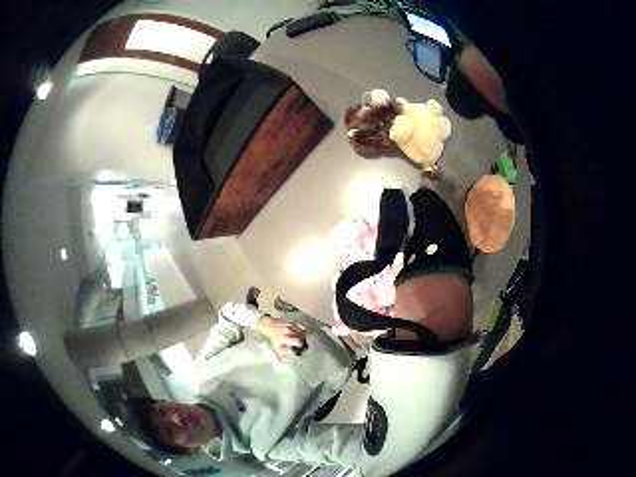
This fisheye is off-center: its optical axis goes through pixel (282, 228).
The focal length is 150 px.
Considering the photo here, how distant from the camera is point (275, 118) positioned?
7.68 inches

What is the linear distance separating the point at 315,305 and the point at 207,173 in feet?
1.70

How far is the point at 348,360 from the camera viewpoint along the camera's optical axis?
41.5 cm

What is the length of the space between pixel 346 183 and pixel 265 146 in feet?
0.50

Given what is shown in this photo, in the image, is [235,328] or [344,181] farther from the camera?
[235,328]

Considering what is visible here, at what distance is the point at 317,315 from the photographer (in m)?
0.31

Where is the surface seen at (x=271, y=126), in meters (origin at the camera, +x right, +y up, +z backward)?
(-0.016, 0.153, -0.204)

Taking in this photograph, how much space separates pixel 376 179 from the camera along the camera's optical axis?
8.68 inches

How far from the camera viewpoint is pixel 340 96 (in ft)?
0.75

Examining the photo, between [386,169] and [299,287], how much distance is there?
290 millimetres

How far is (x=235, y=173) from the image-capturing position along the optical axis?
24.6 cm

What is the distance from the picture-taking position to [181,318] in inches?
78.83

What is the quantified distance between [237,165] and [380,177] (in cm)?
23.3

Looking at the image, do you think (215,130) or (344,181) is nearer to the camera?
(344,181)

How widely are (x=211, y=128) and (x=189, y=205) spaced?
30.7cm

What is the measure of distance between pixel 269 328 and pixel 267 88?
698mm

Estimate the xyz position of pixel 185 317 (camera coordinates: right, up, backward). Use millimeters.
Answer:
(-1605, -1489, -2061)

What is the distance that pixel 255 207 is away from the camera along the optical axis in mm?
361

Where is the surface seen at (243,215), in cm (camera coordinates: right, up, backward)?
(-9.2, 3.0, -36.0)

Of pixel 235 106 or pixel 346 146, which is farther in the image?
pixel 235 106

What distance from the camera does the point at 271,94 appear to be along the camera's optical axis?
31.0 centimetres
